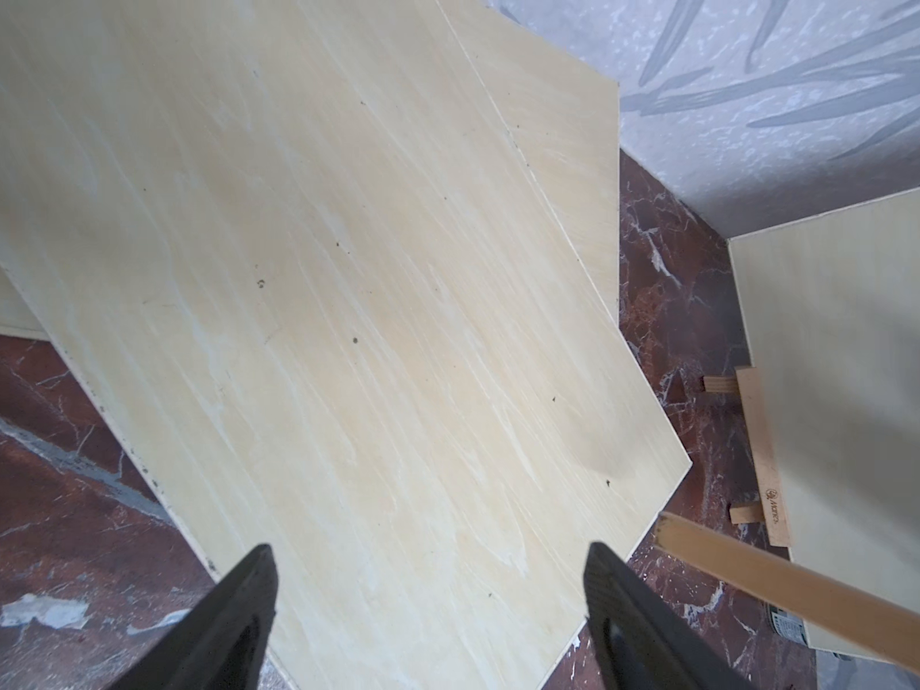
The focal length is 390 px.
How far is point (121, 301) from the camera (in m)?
0.191
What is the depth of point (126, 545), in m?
0.198
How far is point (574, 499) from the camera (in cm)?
25.8
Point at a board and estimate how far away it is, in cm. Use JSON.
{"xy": [266, 219], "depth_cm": 22.2}
